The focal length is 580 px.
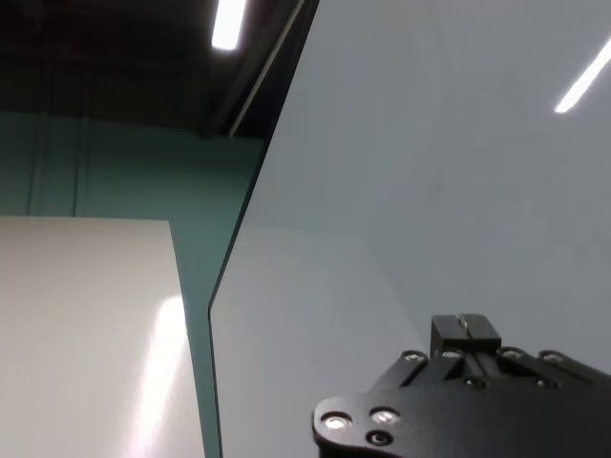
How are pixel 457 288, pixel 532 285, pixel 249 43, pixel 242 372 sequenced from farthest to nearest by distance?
pixel 249 43, pixel 242 372, pixel 457 288, pixel 532 285

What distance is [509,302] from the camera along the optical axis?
0.967 feet

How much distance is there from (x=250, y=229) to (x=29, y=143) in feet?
5.517

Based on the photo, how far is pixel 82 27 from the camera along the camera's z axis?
2.459 metres

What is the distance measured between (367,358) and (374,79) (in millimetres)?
215

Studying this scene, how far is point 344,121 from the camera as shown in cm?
50.4

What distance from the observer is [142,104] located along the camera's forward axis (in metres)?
2.435

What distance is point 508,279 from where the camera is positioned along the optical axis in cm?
29.6

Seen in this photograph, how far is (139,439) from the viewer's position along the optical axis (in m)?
1.315

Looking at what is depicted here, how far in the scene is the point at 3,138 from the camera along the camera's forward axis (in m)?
2.115

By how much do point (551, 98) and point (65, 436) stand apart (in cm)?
131.0

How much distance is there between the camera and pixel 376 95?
44.5 centimetres

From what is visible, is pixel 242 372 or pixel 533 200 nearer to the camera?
pixel 533 200

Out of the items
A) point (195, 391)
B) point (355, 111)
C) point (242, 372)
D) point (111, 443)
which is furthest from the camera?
point (195, 391)

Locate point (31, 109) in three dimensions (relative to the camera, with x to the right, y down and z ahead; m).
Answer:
(-1.082, -0.489, 2.238)

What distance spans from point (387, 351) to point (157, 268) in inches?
58.50

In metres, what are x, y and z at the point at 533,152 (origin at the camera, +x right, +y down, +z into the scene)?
(0.106, -0.041, 0.282)

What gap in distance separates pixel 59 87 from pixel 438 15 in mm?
2290

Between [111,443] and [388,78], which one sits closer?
[388,78]

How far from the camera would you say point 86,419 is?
1329 millimetres

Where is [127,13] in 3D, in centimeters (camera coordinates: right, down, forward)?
(-76.0, -90.8, 237.5)

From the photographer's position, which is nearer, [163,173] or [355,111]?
[355,111]

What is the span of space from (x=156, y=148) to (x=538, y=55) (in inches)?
86.11
